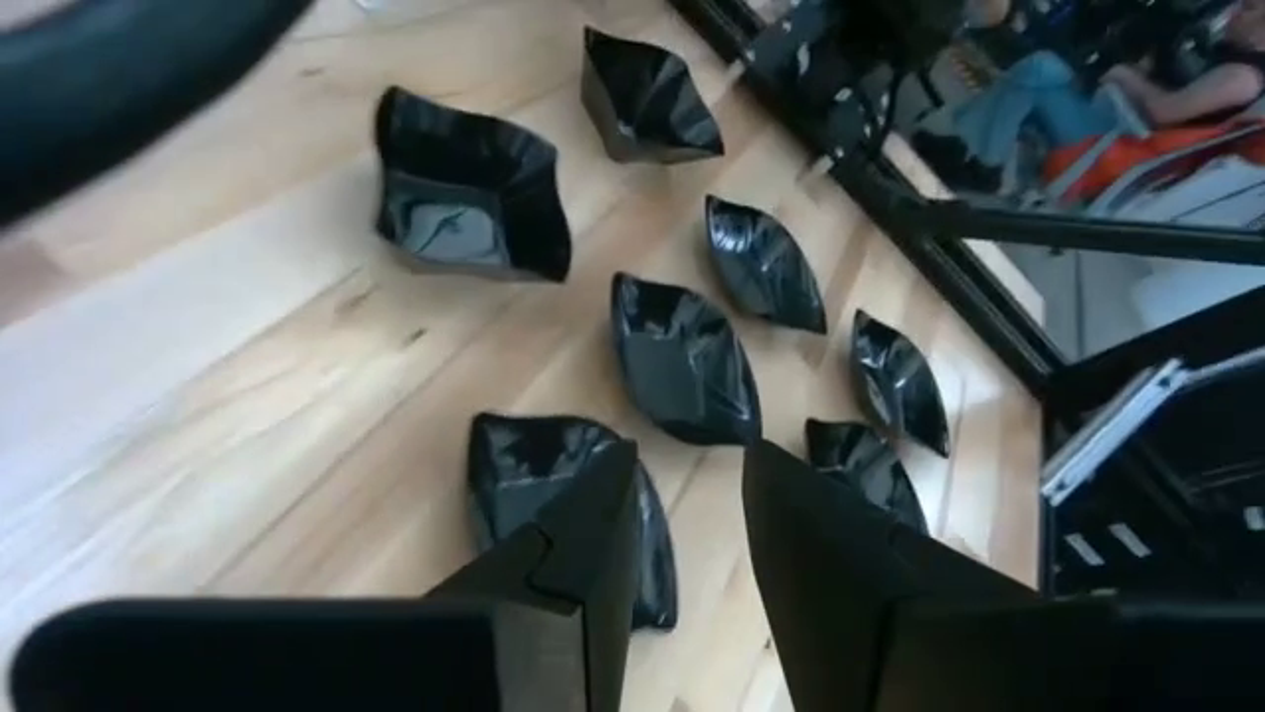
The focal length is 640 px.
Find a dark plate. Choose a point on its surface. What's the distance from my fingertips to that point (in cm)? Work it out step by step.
Where the fingertips would meet: pixel (697, 474), depth ≈ 11.0 cm
Dark plate: pixel (471, 216), depth ≈ 28.5 cm
Forward = object depth − fingertip depth = 28.5 − 11.0 = 17.5 cm
Right of the fingertips ≈ -8.4 cm
Down from the fingertips ≈ -8.4 cm
Total distance = √(forward² + right² + down²) = √(17.5² + (-8.4)² + (-8.4)²) = 21.2 cm
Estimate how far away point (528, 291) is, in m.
0.315
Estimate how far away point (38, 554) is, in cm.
17.8
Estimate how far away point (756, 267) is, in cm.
39.3
